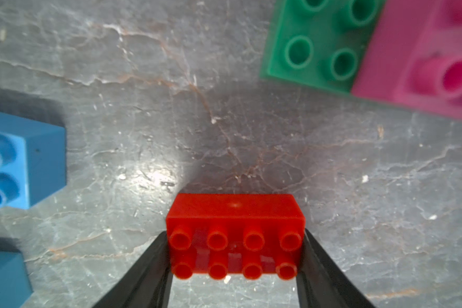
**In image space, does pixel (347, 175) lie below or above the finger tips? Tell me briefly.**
Pixel (347, 175) appears above the finger tips in the 2D image.

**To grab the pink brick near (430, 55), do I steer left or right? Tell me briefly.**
Hmm, right.

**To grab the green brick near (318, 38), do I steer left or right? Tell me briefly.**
Hmm, right.

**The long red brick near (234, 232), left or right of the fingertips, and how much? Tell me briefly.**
My estimate is 3 mm left.

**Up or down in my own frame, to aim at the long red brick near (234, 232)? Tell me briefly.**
Direction: up.

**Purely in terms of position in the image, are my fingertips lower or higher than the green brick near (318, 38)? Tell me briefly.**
The fingertips are lower in the image.

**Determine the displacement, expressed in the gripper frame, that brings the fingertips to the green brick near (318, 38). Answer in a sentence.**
It's 26 mm right, 91 mm up and 9 mm forward in the gripper's frame.

